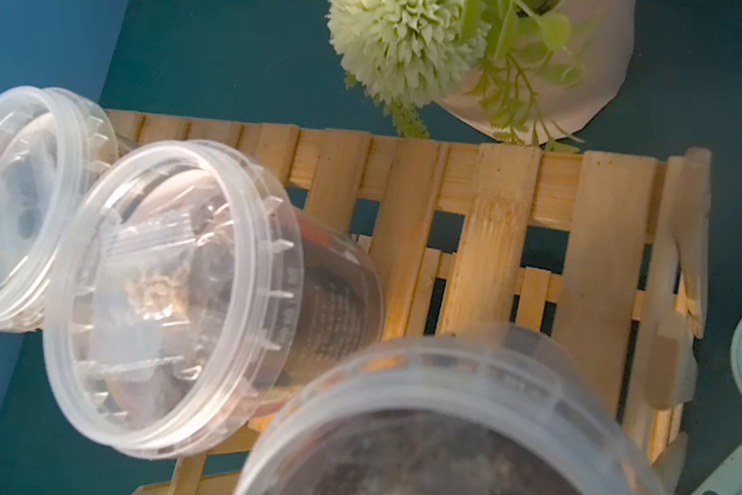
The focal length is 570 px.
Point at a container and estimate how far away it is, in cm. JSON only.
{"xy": [212, 298], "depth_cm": 12.9}
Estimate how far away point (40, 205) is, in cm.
16.6
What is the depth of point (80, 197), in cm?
15.5
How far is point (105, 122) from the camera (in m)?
0.170
